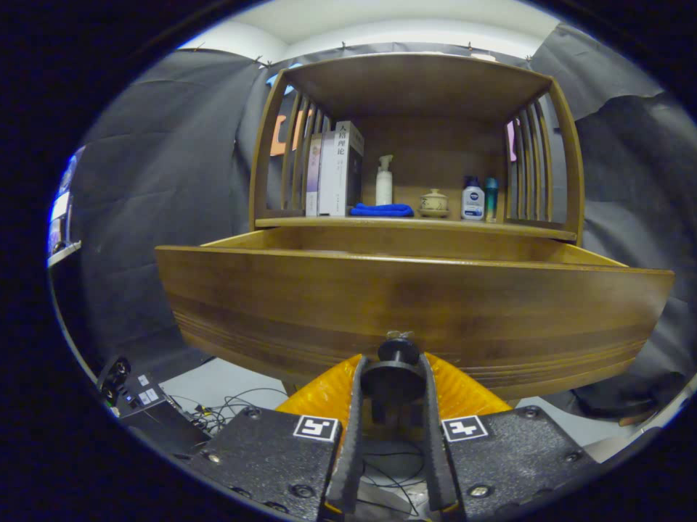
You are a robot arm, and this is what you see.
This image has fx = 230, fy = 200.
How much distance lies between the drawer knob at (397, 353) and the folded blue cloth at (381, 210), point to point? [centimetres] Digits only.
45.6
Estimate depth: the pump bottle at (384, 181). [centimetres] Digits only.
60.2
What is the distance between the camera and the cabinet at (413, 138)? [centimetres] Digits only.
59.5
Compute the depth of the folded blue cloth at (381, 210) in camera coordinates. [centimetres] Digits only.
52.8
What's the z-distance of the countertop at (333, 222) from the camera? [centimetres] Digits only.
34.8
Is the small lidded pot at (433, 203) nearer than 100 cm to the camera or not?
Yes.
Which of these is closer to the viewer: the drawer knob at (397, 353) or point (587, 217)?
drawer knob at (397, 353)
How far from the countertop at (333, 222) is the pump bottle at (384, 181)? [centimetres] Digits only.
33.3
